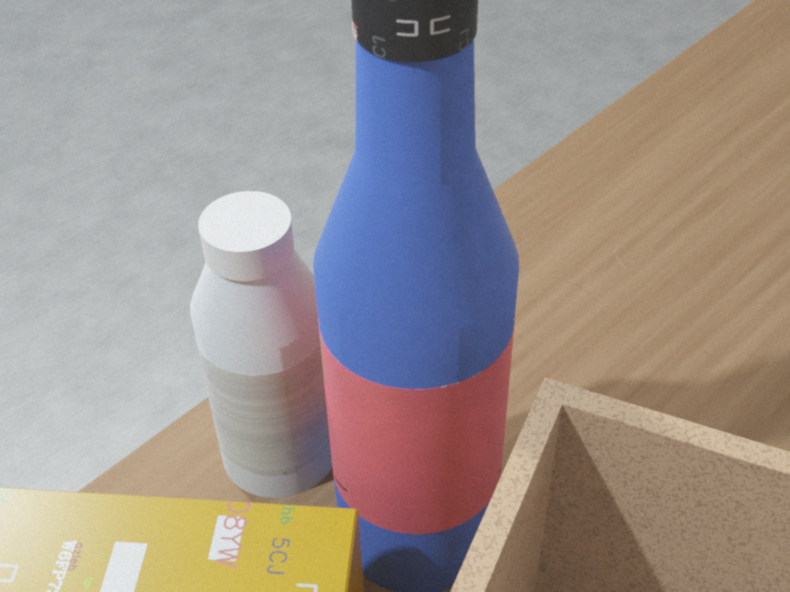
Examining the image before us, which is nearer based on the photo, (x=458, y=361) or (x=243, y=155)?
(x=458, y=361)

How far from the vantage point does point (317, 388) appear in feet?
1.268

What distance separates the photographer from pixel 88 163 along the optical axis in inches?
68.43

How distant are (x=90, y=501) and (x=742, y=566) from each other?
0.201 metres

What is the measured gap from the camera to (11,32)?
2032 mm

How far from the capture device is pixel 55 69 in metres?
1.938

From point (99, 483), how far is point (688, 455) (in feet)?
0.792

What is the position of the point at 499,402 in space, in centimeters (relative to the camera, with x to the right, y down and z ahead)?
(3.2, 3.3, 33.1)

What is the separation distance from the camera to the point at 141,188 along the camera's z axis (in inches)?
66.49

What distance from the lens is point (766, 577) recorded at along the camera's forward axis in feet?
1.012

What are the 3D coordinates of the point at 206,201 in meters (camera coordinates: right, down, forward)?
(-0.295, -0.148, 1.664)

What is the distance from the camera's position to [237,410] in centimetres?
38.2

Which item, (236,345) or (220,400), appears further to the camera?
(220,400)

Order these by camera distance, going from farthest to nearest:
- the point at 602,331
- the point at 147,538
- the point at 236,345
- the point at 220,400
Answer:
the point at 602,331, the point at 220,400, the point at 236,345, the point at 147,538

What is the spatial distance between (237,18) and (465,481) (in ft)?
6.036

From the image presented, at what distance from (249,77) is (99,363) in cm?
69.3

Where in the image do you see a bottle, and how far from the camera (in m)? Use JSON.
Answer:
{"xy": [261, 347], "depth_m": 0.357}

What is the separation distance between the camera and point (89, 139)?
1.784 m
